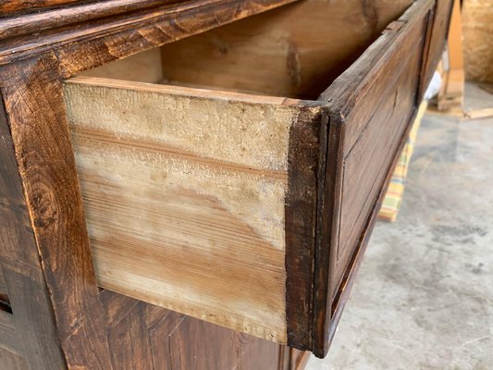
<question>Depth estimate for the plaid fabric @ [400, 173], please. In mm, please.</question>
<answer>About 2090 mm</answer>
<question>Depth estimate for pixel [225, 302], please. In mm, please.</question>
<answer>About 829 mm</answer>
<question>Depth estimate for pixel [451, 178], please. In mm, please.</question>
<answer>About 2329 mm</answer>
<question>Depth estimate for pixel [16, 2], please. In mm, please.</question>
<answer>About 768 mm</answer>
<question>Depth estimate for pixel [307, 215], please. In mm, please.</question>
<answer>About 778 mm</answer>
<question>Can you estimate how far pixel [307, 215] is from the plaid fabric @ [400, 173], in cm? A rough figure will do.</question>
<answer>About 136 cm</answer>
